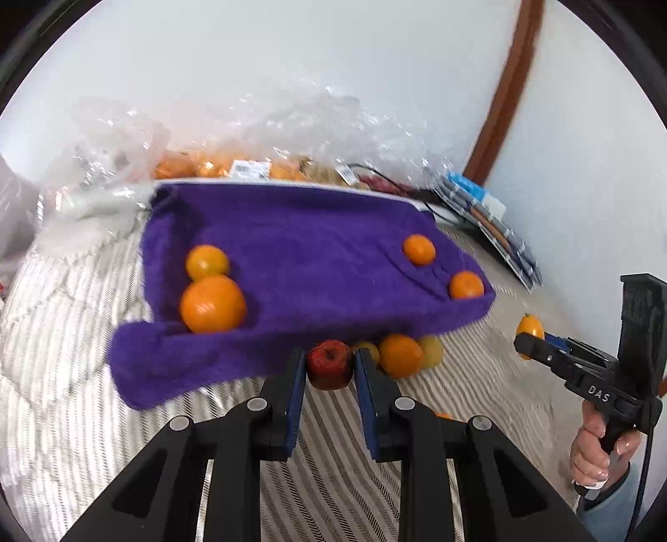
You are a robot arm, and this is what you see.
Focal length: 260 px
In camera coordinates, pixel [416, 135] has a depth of 46.3 cm.
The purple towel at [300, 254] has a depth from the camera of 25.5 cm.
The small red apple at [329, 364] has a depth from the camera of 10.6 cm.
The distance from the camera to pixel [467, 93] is 49.4 cm.
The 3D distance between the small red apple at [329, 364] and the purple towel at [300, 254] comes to 16.3 cm.
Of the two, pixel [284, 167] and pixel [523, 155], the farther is pixel [523, 155].
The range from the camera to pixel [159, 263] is 15.3 cm.
